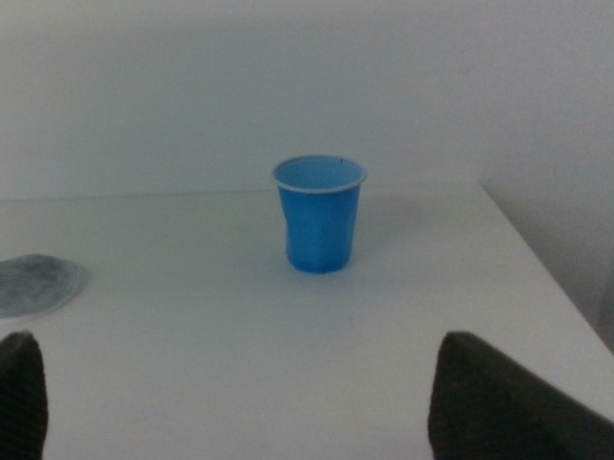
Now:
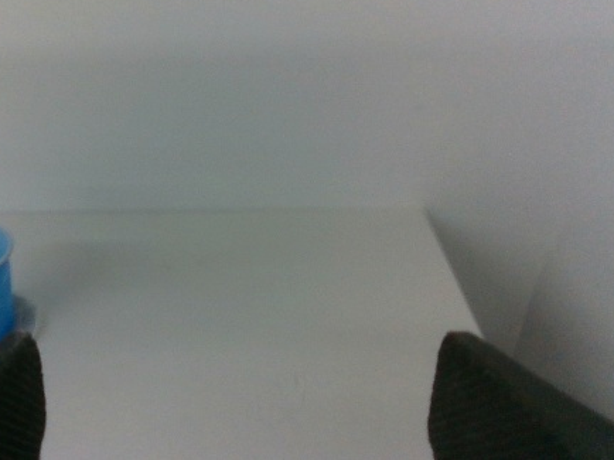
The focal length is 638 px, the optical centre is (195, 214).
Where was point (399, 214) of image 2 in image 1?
[455, 186]
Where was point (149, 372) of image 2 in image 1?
[192, 319]
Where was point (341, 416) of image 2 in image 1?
[402, 352]
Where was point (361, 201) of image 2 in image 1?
[413, 175]
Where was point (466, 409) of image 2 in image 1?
on the gripper
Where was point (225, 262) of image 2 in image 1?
[271, 229]
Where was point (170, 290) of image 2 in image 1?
[214, 253]
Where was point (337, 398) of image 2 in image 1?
[396, 336]
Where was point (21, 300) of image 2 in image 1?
[62, 264]
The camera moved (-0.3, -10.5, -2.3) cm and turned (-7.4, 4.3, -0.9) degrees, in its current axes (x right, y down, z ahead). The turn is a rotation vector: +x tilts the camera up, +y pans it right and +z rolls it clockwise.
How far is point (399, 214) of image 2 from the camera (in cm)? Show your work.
Same point in image 1: (455, 186)
Lens distortion: small
Without the rotation = (455, 186) rotated by (7.4, -4.3, 0.9) degrees = (405, 108)
Shift in y = 108 − 214 = -106 px
Pixels from centre = 108 − 214 = -106 px
Depth = (focal length × move down − pixels from centre × move ahead) / shift = (638 × (-10.5) − (-106) × (-2.3)) / (-106) = (-6699 − 243.8) / (-106) = -6942.8 / (-106) = 65.5 cm
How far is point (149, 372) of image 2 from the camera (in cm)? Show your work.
Same point in image 1: (192, 319)
Lens distortion: small
Without the rotation = (192, 319) rotated by (7.4, -4.3, 0.9) degrees = (143, 235)
Shift in y = 235 − 372 = -137 px
Pixels from centre = 235 − 214 = 21 px
Depth = (focal length × move down − pixels from centre × move ahead) / shift = (638 × (-10.5) − 21 × (-2.3)) / (-137) = (-6699 − (-48.3)) / (-137) = -6650.7 / (-137) = 48.5 cm
